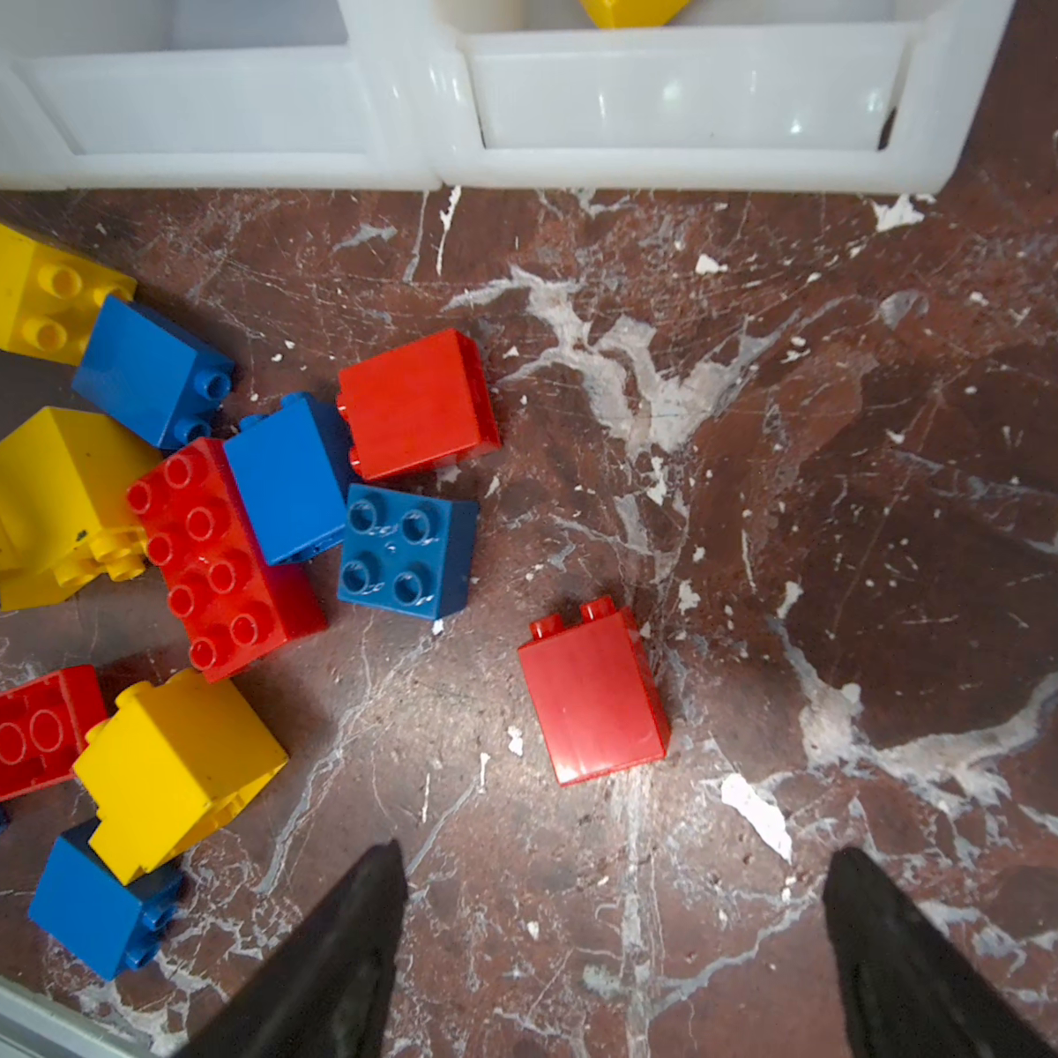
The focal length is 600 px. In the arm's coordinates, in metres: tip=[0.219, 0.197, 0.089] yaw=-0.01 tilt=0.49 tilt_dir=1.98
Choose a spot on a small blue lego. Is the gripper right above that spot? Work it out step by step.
Small blue lego: pixel (108, 920)
Spot straight below the gripper: (656, 727)
Error right in the image ≈ -0.182 m
Error up in the image ≈ -0.073 m
Image right, in the arm's axes = (cos(yaw), sin(yaw)) = (cos(-0.01), sin(-0.01)) = (1.000, -0.010)
Image up, in the arm's axes = (-sin(yaw), cos(yaw)) = (0.010, 1.000)
Move = error right × image right + error up × image up = -0.182 × (1.000, -0.010) + (-0.073) × (0.010, 1.000) = (-0.183, -0.071) m
New position = tip + move = (0.219, 0.197) + (-0.183, -0.071) = (0.036, 0.126) m
Length of the move = √((-0.183)² + (-0.071)²) = 0.196 m
Lined up (within 0.02 m)? 0.196 ≥ 0.02, so no
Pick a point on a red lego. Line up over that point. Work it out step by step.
Red lego: pixel (584, 666)
Spot straight below the gripper: (656, 727)
Error right in the image ≈ -0.019 m
Error up in the image ≈ 0.014 m
Image right, in the arm's axes = (cos(yaw), sin(yaw)) = (cos(-0.01), sin(-0.01)) = (1.000, -0.010)
Image up, in the arm's axes = (-sin(yaw), cos(yaw)) = (0.010, 1.000)
Move = error right × image right + error up × image up = -0.019 × (1.000, -0.010) + 0.014 × (0.010, 1.000) = (-0.019, 0.014) m
New position = tip + move = (0.219, 0.197) + (-0.019, 0.014) = (0.200, 0.211) m
Length of the move = √((-0.019)² + 0.014²) = 0.024 m
Already lined up (within 0.02 m)? 0.024 ≥ 0.02, so no
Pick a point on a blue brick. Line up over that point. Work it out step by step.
Blue brick: pixel (149, 376)
Spot straight below the gripper: (656, 727)
Error right in the image ≈ -0.158 m
Error up in the image ≈ 0.093 m
Image right, in the arm's axes = (cos(yaw), sin(yaw)) = (cos(-0.01), sin(-0.01)) = (1.000, -0.010)
Image up, in the arm's axes = (-sin(yaw), cos(yaw)) = (0.010, 1.000)
Move = error right × image right + error up × image up = -0.158 × (1.000, -0.010) + 0.093 × (0.010, 1.000) = (-0.157, 0.095) m
New position = tip + move = (0.219, 0.197) + (-0.157, 0.095) = (0.062, 0.292) m
Length of the move = √((-0.157)² + 0.095²) = 0.184 m
Already lined up (within 0.02 m)? 0.184 ≥ 0.02, so no
